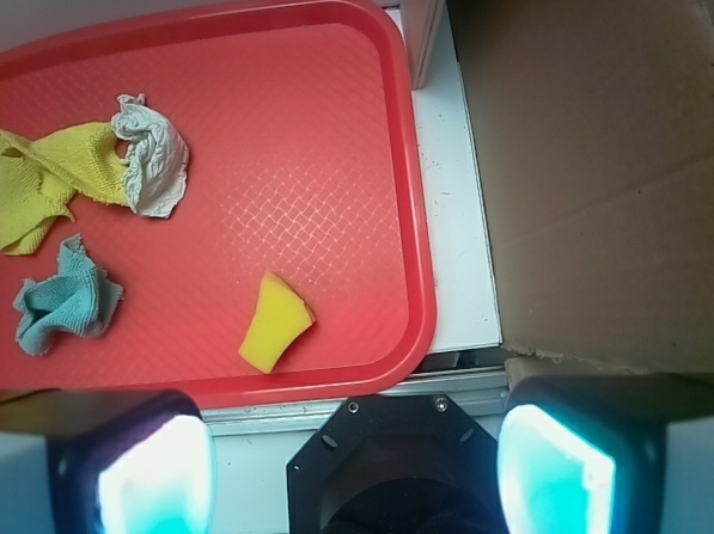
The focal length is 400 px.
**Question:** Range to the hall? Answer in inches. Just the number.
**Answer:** Hall not visible

